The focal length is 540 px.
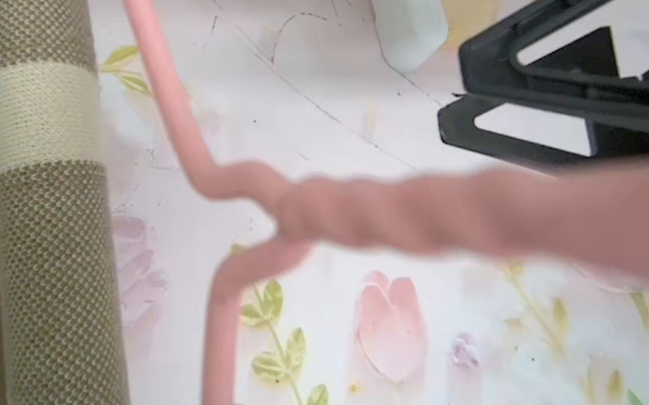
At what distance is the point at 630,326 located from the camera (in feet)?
1.572

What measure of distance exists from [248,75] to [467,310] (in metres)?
0.225

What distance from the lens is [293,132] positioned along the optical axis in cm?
40.7

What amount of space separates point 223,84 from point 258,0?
0.081 m

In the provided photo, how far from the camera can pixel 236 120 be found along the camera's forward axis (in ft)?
1.284

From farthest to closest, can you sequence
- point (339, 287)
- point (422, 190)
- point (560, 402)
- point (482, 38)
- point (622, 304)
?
point (622, 304) > point (560, 402) > point (339, 287) > point (482, 38) > point (422, 190)

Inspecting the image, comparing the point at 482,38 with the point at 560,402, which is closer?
the point at 482,38

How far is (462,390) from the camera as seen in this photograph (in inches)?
16.10

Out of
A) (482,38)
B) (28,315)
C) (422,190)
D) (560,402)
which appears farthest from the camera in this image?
(560,402)

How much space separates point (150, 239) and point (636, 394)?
1.208 ft

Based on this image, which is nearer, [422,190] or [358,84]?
[422,190]

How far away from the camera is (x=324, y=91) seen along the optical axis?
427 mm

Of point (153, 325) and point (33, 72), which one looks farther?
point (153, 325)

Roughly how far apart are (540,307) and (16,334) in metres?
0.391

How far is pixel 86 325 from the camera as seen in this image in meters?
0.151

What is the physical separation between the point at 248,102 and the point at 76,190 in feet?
0.844

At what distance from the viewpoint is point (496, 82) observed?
18.1 centimetres

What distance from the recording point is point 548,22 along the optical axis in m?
0.173

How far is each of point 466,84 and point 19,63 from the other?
14.0 centimetres

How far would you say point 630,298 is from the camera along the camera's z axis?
0.487 m

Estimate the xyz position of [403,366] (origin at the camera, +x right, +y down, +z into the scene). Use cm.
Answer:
(4.8, 10.0, 39.6)

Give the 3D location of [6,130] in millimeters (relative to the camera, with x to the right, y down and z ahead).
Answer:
(-96, -20, 147)

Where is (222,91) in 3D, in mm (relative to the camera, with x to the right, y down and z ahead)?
(-77, -79, 393)
